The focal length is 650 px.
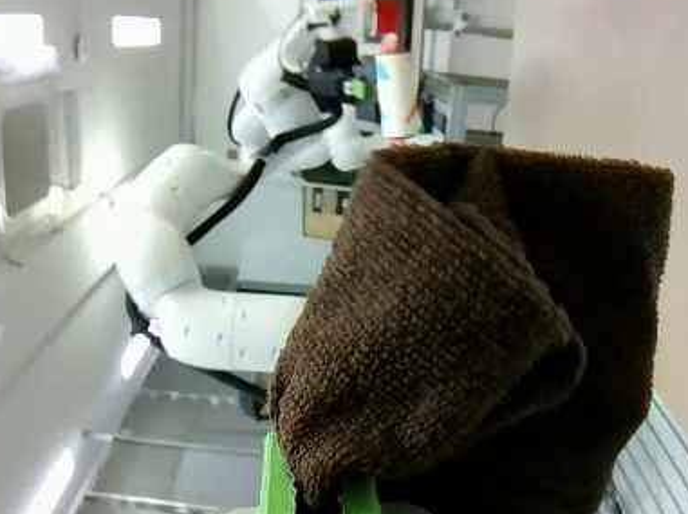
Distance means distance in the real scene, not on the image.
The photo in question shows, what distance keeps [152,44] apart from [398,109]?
4.22 metres

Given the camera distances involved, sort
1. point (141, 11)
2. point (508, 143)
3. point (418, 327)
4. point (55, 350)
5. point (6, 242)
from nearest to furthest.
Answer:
point (418, 327) < point (508, 143) < point (6, 242) < point (55, 350) < point (141, 11)

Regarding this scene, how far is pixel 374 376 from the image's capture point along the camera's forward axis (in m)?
0.11

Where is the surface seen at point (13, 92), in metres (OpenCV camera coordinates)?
(-1.540, -0.787, 2.765)

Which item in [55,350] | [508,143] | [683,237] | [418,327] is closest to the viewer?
[418,327]

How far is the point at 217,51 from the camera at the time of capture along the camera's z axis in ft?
16.53

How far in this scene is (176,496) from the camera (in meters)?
3.80

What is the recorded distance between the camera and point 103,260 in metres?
3.97

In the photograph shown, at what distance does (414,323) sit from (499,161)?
0.04 meters

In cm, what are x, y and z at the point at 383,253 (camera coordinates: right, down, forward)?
(0.7, -0.1, 11.6)

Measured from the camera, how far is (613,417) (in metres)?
0.12

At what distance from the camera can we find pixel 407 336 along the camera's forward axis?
11.1cm

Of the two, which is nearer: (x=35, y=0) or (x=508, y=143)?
(x=508, y=143)

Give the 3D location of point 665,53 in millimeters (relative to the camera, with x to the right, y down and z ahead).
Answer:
(276, -174, 500)

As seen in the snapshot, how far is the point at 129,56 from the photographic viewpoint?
4.11m

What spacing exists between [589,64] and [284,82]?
1.682ft

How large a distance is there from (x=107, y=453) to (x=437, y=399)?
14.212ft

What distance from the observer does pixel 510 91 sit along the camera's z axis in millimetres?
1000

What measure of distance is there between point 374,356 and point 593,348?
0.04 meters

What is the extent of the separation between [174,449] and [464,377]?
441.0 cm

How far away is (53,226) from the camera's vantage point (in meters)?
3.27

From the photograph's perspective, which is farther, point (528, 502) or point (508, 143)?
point (508, 143)

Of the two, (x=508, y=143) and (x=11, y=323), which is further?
(x=11, y=323)
